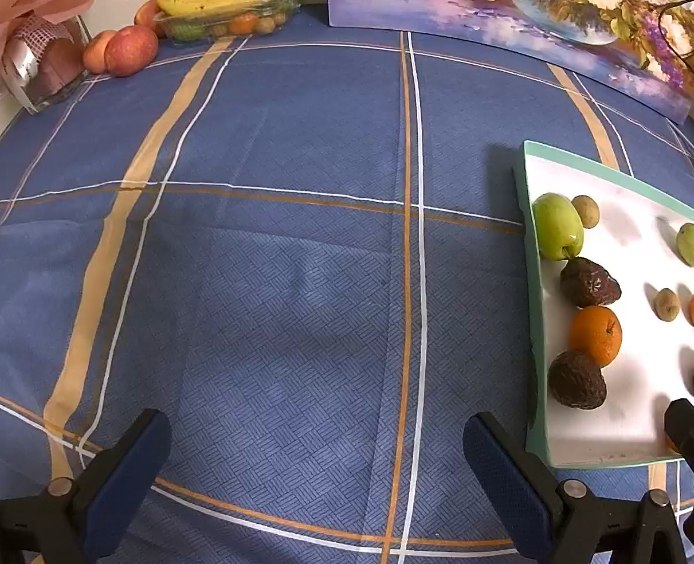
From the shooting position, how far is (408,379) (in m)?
0.190

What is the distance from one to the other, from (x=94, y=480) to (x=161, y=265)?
0.614 feet

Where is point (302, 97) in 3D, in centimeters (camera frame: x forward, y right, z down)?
(29.0, -3.7, -17.0)

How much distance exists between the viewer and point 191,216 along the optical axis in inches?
9.29

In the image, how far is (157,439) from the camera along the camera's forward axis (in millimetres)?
82

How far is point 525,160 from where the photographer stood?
0.731 feet

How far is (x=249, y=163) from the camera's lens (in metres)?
0.256

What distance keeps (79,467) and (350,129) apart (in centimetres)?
32.4

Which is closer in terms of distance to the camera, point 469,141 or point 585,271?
point 585,271

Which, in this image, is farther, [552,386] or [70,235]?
[70,235]

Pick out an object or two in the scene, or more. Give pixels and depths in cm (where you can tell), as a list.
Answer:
- blue plaid tablecloth [285,261]: 22.0 cm
- pink bouquet [4,20]

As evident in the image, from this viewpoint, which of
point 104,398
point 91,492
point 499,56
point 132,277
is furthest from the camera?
point 499,56

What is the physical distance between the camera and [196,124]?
28.0 cm

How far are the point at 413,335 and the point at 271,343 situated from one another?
0.272 ft

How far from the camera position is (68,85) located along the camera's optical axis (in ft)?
1.118

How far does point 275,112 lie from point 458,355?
0.810 feet

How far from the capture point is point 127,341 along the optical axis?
19.7cm

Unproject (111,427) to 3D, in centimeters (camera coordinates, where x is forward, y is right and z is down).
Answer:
(17.2, -14.8, 9.1)
